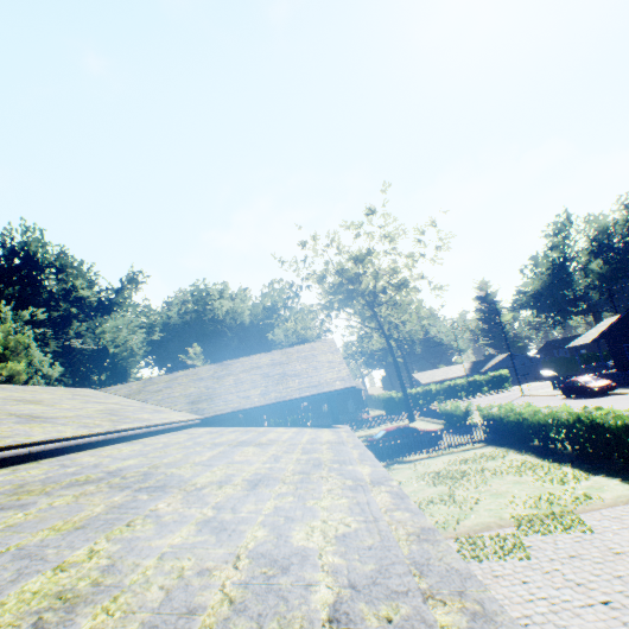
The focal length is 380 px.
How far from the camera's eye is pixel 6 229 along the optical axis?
40973 millimetres

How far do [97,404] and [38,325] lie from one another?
35.9m

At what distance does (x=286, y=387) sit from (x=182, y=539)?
9486 mm

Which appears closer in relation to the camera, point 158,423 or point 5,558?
point 5,558

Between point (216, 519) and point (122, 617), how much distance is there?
1.05 meters

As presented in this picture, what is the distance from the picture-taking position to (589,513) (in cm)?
1003

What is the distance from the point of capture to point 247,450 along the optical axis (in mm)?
5231

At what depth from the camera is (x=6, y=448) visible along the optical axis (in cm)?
380

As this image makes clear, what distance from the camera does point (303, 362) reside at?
44.5ft

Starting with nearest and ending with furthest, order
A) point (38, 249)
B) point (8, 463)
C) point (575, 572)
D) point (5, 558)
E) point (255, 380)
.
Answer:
point (5, 558)
point (8, 463)
point (575, 572)
point (255, 380)
point (38, 249)

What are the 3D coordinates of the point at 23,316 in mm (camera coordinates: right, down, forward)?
(-27661, 325, 34688)

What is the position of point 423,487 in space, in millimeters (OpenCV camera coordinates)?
(4425, 7177, 15435)

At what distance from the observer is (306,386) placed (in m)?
11.0

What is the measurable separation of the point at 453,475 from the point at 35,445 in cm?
1587

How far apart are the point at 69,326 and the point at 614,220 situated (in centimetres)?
9962

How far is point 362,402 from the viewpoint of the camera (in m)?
72.0

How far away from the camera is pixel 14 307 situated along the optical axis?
36.4m

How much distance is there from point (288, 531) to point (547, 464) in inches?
655

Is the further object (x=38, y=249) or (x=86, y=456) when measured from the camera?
(x=38, y=249)

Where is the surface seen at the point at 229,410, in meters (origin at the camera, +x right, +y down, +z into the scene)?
(-2.39, 2.72, 10.36)

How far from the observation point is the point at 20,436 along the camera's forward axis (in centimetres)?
432

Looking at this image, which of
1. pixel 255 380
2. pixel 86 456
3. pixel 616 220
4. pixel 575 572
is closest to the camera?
pixel 86 456

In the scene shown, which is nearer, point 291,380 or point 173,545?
point 173,545
